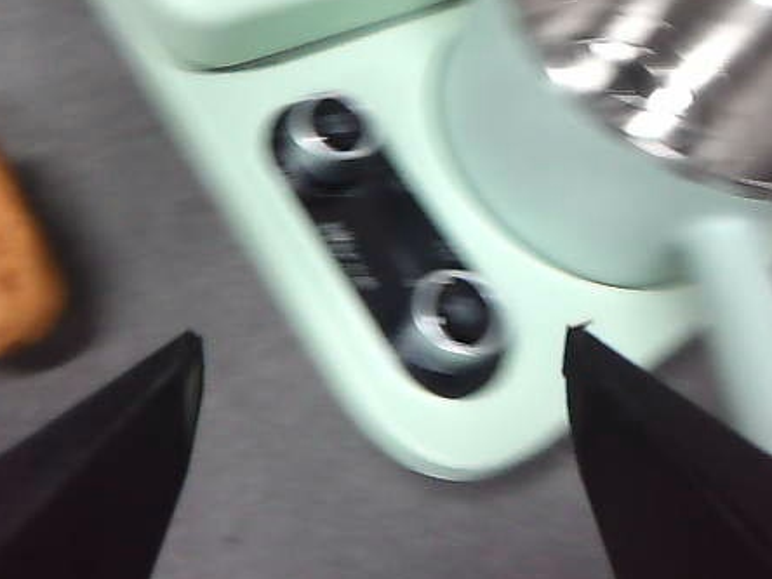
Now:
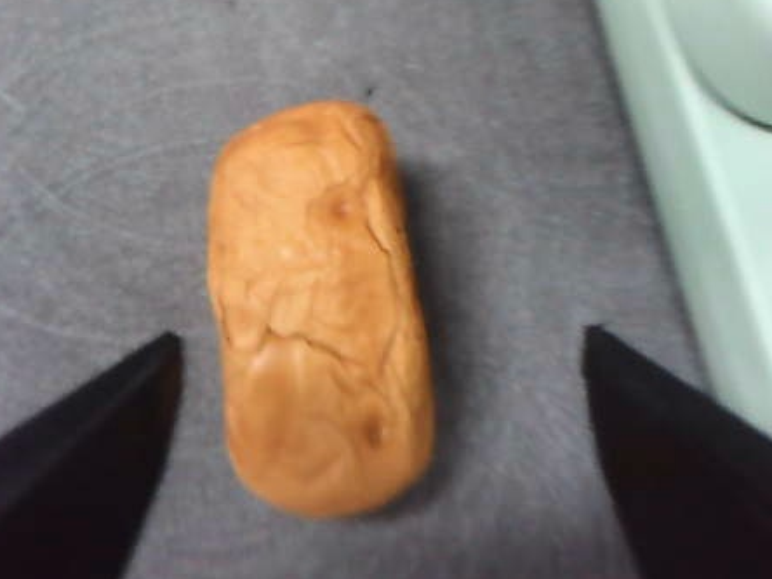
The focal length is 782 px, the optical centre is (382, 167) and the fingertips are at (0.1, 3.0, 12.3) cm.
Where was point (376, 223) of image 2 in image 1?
out of view
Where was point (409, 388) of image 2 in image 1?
[26, 251]
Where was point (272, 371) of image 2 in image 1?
out of view
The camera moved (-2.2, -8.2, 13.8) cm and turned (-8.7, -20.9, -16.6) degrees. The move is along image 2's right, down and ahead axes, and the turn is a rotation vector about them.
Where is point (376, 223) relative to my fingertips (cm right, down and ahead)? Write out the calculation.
Same point in image 1: out of view, so can't triangulate
Depth ≈ 16.9 cm
Right of the camera = (x − centre x) × depth ÷ focal length = (376 − 382) × 16.9 ÷ 782 = -0.1 cm
Down from the camera = (y − centre y) × depth ÷ focal length = (223 − 167) × 16.9 ÷ 782 = 1.2 cm
From the fingertips = (right, down, depth) − fingertips = (-0.1, 1.2, 16.9) − (0.1, 3.0, 12.3) = (-0.2, -1.8, 4.6) cm
Would the fingertips close on that exact spot? no
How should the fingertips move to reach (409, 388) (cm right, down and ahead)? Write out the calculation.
Same point in image 1: (26, 251)
Lens distortion: small
With the camera's turn undone = (26, 251) rotated by (8.7, 20.9, 16.6) degrees = (338, 73)
Shift in y = 73 − 388 = -315 px
Pixels from centre = 73 − 167 = -94 px
Depth = (focal length × move down − pixels from centre × move ahead) ÷ shift = (782 × (-8.2) − (-94) × 13.8) ÷ (-315) = (-6412.4 − (-1297.2)) ÷ (-315) = -5115.2 ÷ (-315) = 16.2 cm
Right of the camera = (x − centre x) × depth ÷ focal length = (409 − 382) × 16.2 ÷ 782 = 0.6 cm
Down from the camera = (y − centre y) × depth ÷ focal length = (388 − 167) × 16.2 ÷ 782 = 4.6 cm
From the fingertips = (right, down, depth) − fingertips = (0.6, 4.6, 16.2) − (0.1, 3.0, 12.3) = (0.5, 1.6, 3.9) cm
Would the fingertips close on that exact spot? no
